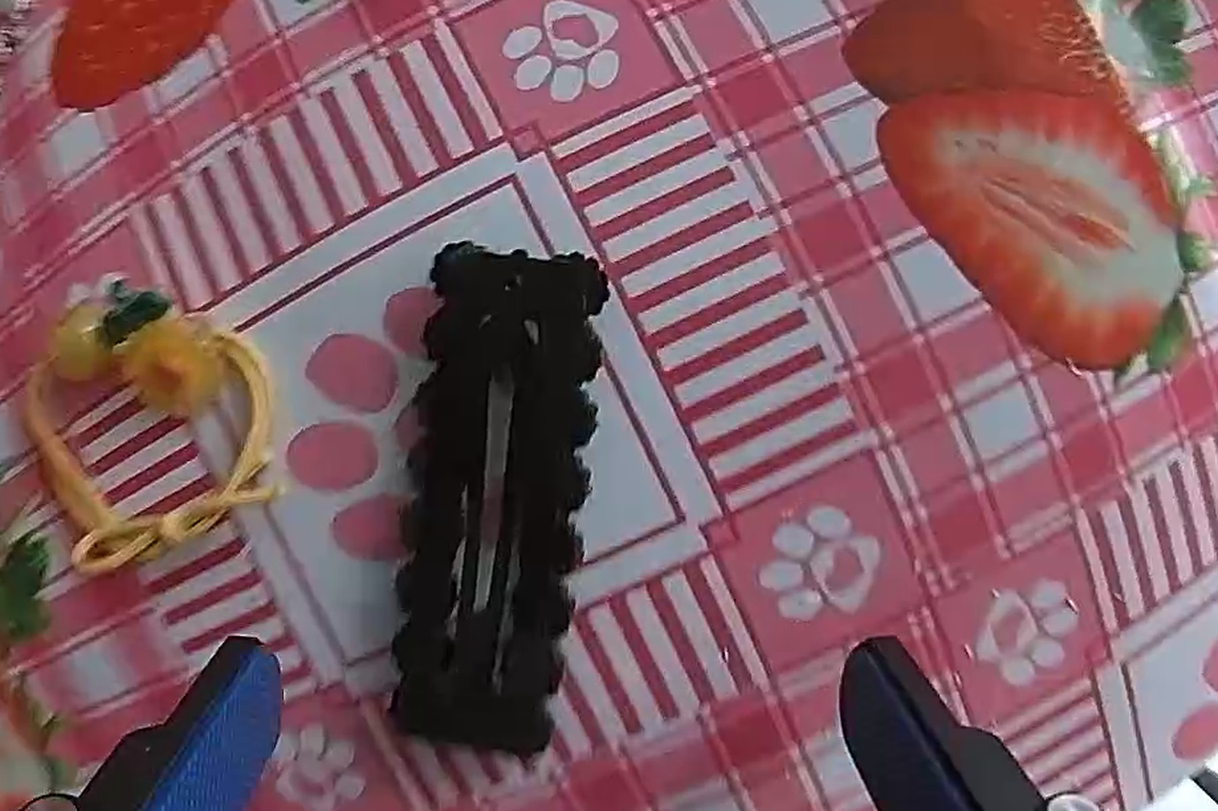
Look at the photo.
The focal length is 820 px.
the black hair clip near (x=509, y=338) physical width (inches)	1
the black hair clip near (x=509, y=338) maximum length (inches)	3
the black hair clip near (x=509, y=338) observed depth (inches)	5
